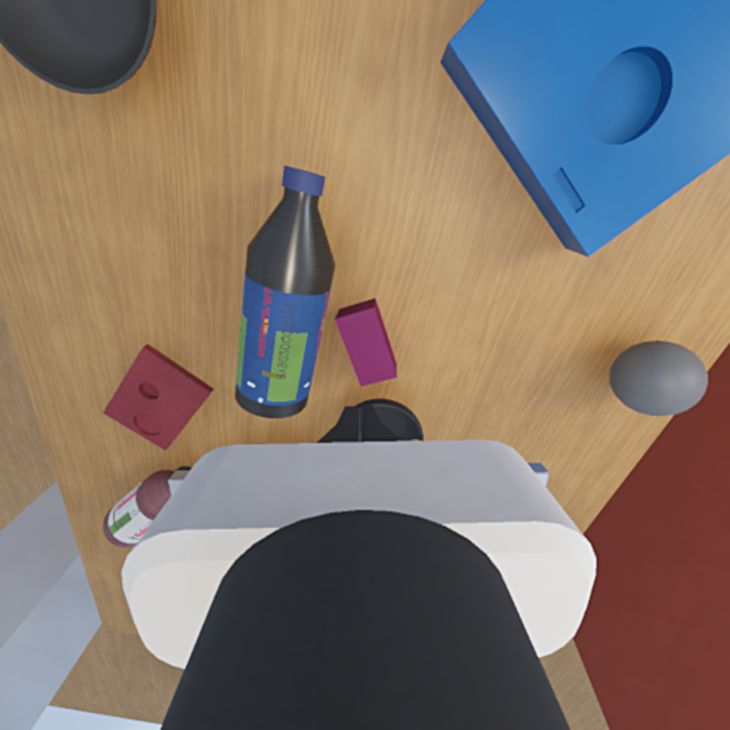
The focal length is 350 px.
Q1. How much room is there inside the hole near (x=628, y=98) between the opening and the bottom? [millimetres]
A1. 10 mm

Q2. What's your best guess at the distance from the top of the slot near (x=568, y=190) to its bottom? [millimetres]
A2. 4 mm

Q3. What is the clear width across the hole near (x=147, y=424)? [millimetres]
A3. 33 mm

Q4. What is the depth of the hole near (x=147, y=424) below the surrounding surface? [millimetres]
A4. 4 mm

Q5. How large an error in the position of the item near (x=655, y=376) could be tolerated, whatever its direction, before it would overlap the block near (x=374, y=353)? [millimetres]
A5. 194 mm

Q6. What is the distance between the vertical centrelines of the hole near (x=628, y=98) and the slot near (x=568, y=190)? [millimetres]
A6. 56 mm

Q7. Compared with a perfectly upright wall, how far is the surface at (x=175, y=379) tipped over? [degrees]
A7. 89 degrees

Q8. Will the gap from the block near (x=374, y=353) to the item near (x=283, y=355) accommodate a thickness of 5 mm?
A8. Yes

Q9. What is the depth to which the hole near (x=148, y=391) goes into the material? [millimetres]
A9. 7 mm

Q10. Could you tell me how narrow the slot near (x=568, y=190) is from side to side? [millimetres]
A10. 7 mm

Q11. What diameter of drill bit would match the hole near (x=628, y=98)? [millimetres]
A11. 49 mm

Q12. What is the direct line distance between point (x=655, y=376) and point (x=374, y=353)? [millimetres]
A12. 231 mm

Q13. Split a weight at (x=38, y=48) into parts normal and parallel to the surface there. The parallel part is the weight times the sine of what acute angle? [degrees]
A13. 50 degrees

